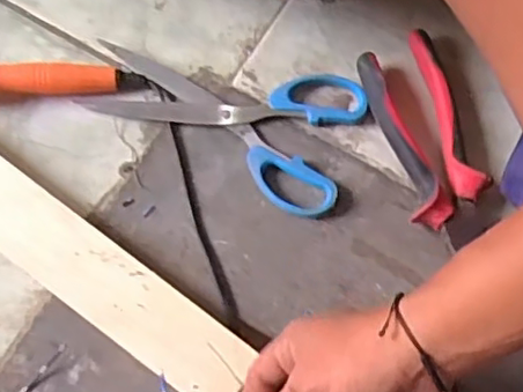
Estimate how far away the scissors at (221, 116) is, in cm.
50.9
